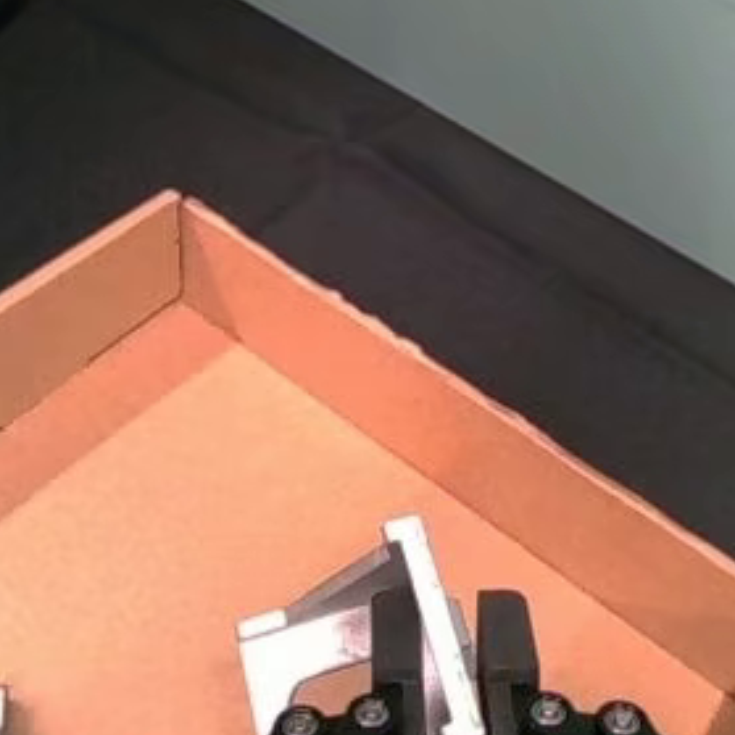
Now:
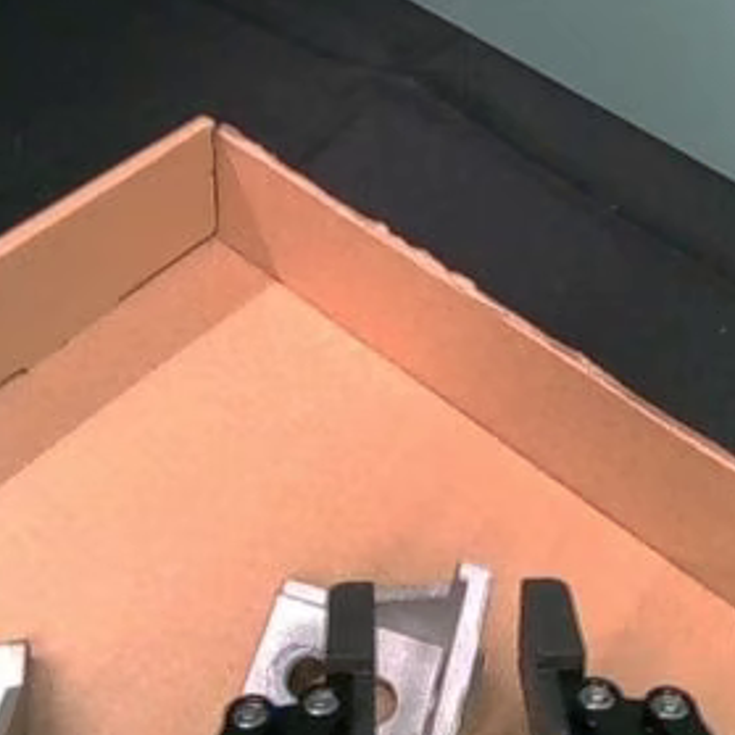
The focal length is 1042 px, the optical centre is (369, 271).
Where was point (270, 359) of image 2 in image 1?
[231, 416]
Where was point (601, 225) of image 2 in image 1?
[541, 287]
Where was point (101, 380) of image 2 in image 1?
[73, 438]
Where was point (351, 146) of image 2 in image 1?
[308, 212]
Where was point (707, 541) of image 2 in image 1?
[633, 585]
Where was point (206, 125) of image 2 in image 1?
[173, 198]
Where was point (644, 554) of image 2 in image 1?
[576, 597]
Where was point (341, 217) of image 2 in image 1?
[299, 285]
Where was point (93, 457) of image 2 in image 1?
[65, 510]
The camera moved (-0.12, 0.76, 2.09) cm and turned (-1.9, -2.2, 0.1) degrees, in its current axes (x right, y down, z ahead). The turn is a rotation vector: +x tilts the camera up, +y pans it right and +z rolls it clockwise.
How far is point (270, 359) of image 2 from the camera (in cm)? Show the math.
Match in image 1: (231, 416)
Lens distortion: small
Without the rotation = (231, 416) rotated by (1.9, 2.2, -0.1) degrees = (272, 381)
Parallax in y = 381 - 359 = 22 px
Pixels from centre = 381 - 271 = 110 px
Depth = (focal length · move down - pixels from centre · move ahead) / parallax = (1042 · 0.76 - 110 · 2.09) / 22 = (791.92 - 229.9) / 22 = 562.02 / 22 = 25.5 cm
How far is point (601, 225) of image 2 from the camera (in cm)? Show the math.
Match in image 1: (541, 287)
Lens distortion: small
Without the rotation = (541, 287) rotated by (1.9, 2.2, -0.1) degrees = (582, 252)
Parallax in y = 252 - 225 = 27 px
Pixels from centre = 252 - 271 = -19 px
Depth = (focal length · move down - pixels from centre · move ahead) / parallax = (1042 · 0.76 - (-19) · 2.09) / 27 = (791.92 - (-39.71)) / 27 = 831.63 / 27 = 30.8 cm
